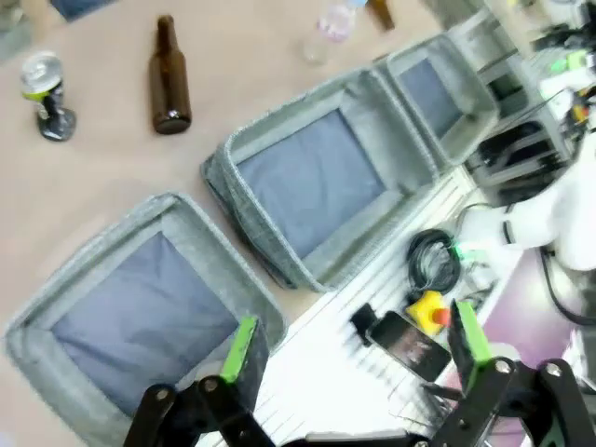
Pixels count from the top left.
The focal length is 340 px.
| measured depth of the point at [112, 299] | 367 millimeters |
| depth reading for the black can located at [46, 93] | 272 millimeters |
| the point at [32, 200] camera distance | 346 millimeters |
| farther from lens, the point at [397, 26] or the point at [469, 197] | the point at [469, 197] |
| dist the point at [175, 264] to the point at [476, 130] | 616 millimeters |
